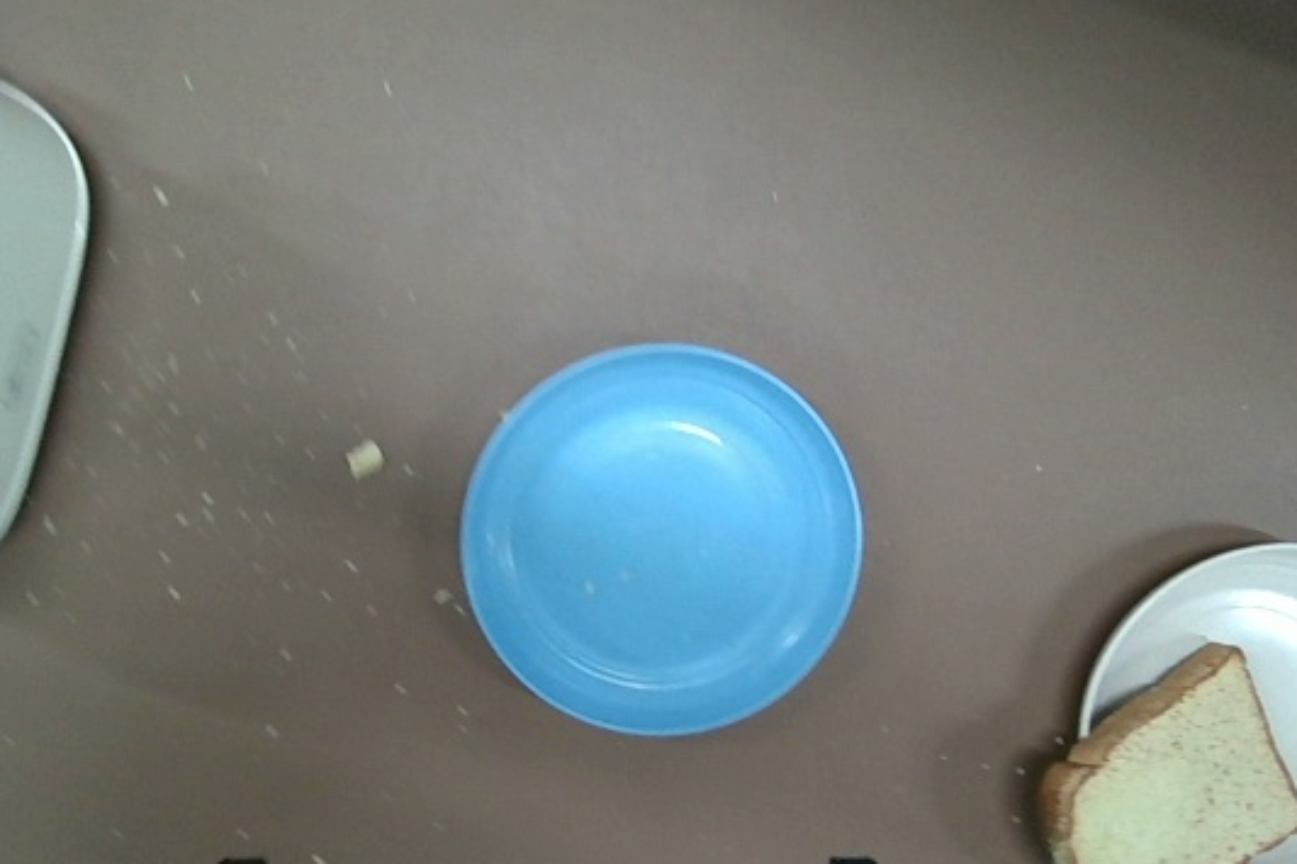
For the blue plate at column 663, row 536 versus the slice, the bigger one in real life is the blue plate.
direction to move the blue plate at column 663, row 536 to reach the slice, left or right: right
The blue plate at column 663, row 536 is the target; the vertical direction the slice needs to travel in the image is up.
